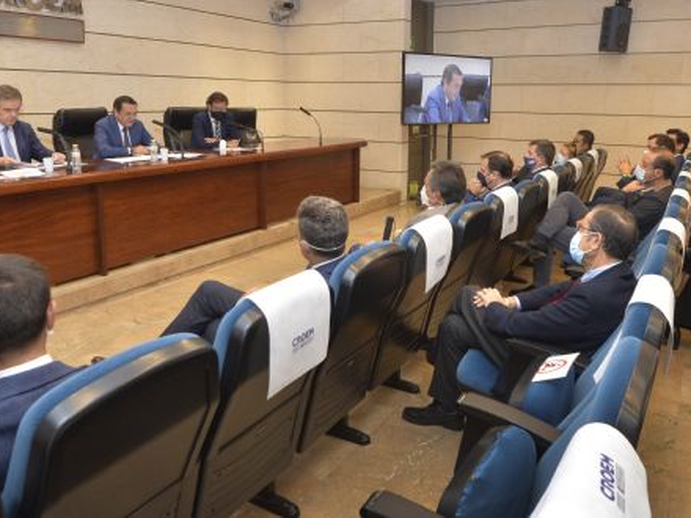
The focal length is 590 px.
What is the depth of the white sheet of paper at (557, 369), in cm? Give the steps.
Opposite edges: (531, 381), (579, 354)
Physical size ≈ 16.7 cm
Size in the image = √((579 − 531)² + (381 − 354)²) = 55 px
Depth = focal length × physical size ÷ size in the image = 590 × 16.7 ÷ 55 = 179.1 cm
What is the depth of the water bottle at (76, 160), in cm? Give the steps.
Opposite edges: (73, 144), (77, 173)
Physical size ≈ 21.0 cm
Size in the image = √((77 − 73)² + (173 − 144)²) = 29 px
Depth = focal length × physical size ÷ size in the image = 590 × 21.0 ÷ 29 = 427.2 cm
